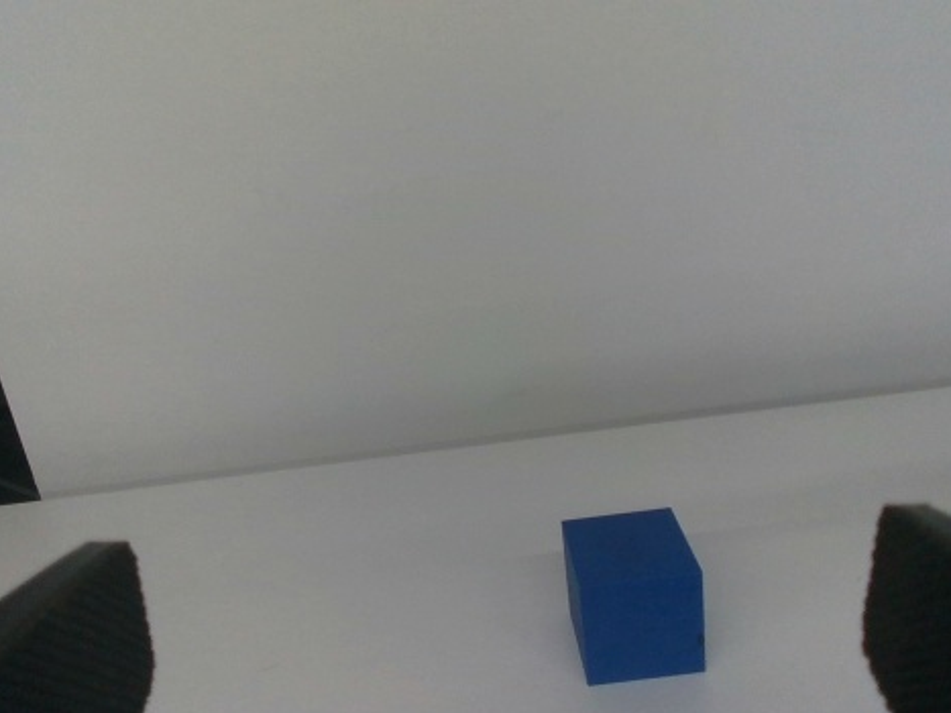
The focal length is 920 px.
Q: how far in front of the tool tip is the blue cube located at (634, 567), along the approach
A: 218 millimeters
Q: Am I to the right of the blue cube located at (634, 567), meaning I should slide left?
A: No
